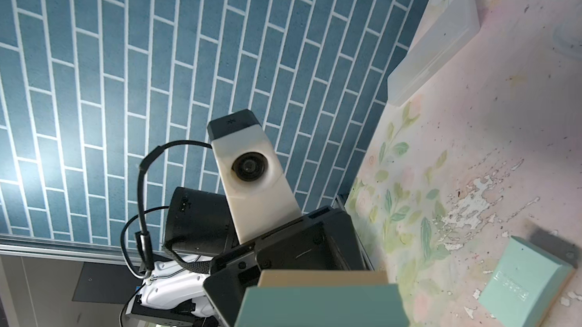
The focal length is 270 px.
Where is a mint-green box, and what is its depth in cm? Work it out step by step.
Location: (530, 275)
Endpoints: (504, 325), (544, 250)
Size in the image = √((544 - 504)² + (325 - 250)²) = 85 px
Real size ≈ 7.9 cm
Distance from the camera = focal length · real size / size in the image = 270 · 7.9 / 85 = 25.1 cm
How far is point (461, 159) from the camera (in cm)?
38.7
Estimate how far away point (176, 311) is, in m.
0.458
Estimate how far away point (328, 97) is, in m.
0.629
